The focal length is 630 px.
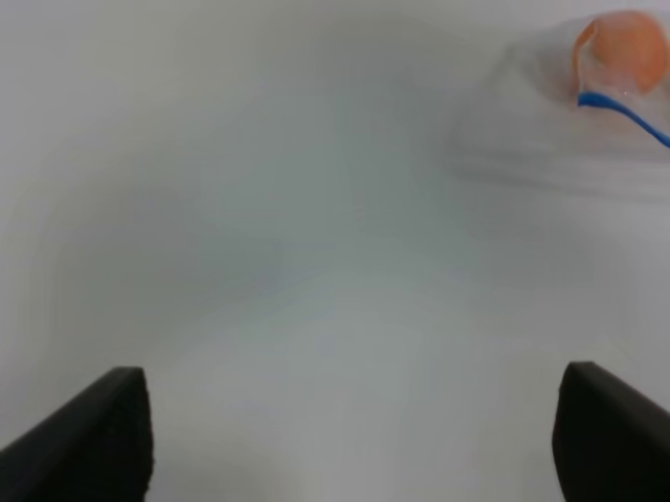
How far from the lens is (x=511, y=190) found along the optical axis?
1.580 ft

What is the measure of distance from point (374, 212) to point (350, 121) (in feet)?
0.258

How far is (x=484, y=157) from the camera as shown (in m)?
0.490

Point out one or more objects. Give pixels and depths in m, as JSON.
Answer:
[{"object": "bag", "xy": [544, 73], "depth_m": 0.519}]

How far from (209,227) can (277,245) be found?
0.051 meters

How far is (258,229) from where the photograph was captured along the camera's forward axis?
0.461m

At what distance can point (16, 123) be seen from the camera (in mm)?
480

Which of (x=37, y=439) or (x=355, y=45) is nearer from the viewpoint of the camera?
(x=37, y=439)

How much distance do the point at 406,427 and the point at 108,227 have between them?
0.822 ft

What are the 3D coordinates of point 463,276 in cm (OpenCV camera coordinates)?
(8.8, 1.5, 45.7)

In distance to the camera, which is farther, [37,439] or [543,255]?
[543,255]

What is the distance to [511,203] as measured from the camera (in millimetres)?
478

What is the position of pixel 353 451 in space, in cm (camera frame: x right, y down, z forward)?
(0.8, 12.6, 40.8)

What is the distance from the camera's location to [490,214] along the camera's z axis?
0.474 metres

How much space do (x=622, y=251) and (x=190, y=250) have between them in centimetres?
31.4

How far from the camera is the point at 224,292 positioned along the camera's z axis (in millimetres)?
444

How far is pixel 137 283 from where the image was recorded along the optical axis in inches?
17.45
